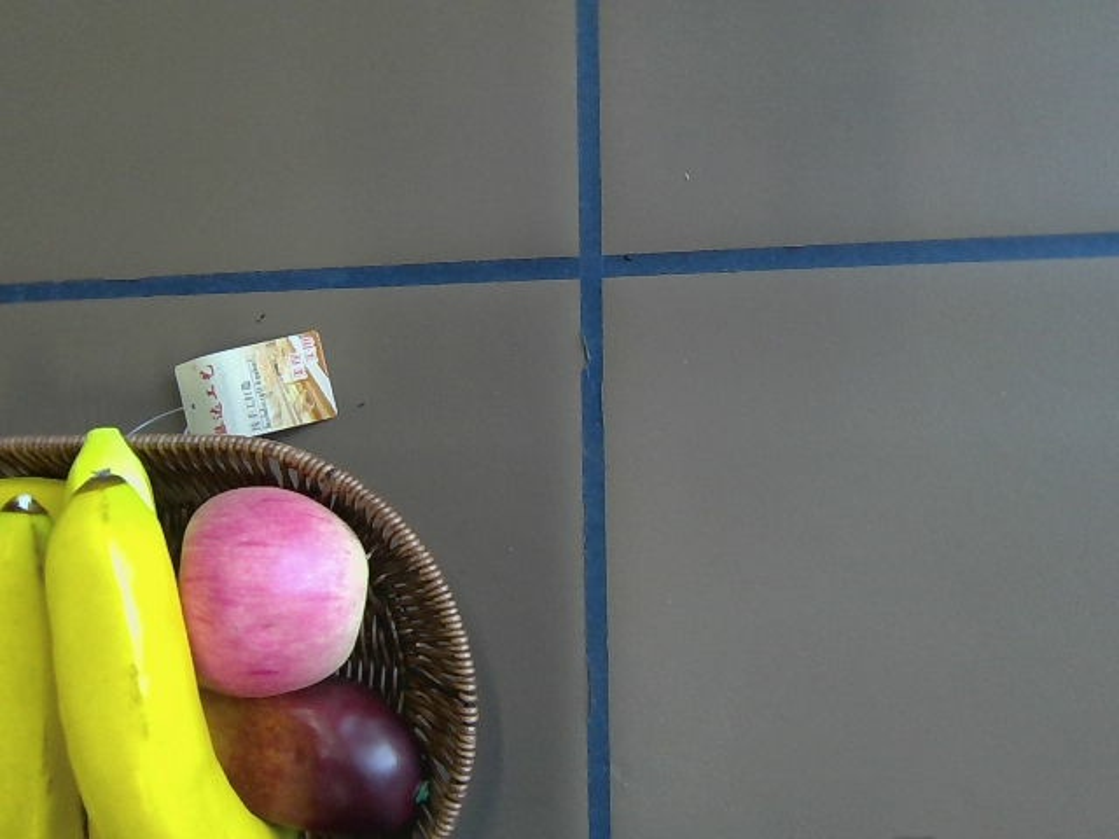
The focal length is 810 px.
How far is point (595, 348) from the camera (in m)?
0.364
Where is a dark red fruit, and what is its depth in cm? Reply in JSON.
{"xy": [324, 762], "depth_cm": 31.7}
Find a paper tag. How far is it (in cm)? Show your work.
Location: (256, 380)
Opposite edges: (182, 407), (327, 373)
Size in pixels = √((327 − 182)² + (407 − 373)²) = 149 px
Physical size ≈ 7.2 cm
Distance = focal length × physical size ÷ size in pixels = 810 × 7.2 ÷ 149 = 39.1 cm
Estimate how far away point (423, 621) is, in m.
0.353
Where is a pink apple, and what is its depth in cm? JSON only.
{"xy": [270, 593], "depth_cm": 29.7}
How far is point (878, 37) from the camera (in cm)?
34.3
